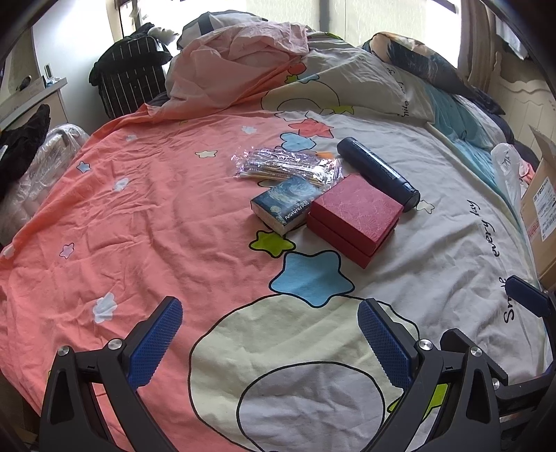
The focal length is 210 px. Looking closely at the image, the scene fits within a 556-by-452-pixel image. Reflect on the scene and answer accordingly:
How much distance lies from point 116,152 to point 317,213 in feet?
1.416

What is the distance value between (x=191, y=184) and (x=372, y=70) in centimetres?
50.4

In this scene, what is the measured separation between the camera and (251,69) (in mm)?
373

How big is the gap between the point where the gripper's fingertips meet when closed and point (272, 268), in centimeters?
5.4

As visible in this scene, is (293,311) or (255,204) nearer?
(293,311)

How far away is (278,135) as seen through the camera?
0.327 metres

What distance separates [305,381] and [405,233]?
0.570ft

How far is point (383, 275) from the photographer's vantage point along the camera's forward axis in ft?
0.564

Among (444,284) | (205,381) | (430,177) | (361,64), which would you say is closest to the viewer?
(205,381)

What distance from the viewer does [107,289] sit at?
166 millimetres

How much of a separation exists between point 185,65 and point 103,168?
310 millimetres

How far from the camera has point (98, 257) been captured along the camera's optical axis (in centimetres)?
19.1

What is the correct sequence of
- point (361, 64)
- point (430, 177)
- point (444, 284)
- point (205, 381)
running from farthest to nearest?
point (361, 64), point (430, 177), point (444, 284), point (205, 381)

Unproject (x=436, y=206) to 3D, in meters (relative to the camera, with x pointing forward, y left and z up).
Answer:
(0.220, -0.224, 0.043)

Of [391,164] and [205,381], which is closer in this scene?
[205,381]

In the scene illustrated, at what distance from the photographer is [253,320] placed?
0.156m

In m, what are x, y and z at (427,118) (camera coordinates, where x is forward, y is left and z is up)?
(0.389, -0.425, 0.322)

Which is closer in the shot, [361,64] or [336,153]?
[336,153]

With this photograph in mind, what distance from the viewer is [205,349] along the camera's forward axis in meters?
0.140

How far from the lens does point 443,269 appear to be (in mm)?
168

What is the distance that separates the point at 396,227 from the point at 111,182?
42.4 centimetres

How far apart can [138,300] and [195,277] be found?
0.060m

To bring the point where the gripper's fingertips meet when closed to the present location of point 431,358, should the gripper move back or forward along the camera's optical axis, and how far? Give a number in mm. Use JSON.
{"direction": "back", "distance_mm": 77}

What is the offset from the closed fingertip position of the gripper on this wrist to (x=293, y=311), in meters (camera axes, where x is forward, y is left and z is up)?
(0.028, -0.018, -0.022)

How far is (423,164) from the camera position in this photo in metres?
0.283

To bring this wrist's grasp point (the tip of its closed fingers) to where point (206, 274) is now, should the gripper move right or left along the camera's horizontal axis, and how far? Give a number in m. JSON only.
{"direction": "left", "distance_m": 0.056}

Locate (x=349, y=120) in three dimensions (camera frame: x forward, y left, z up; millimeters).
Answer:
(369, -162, 240)
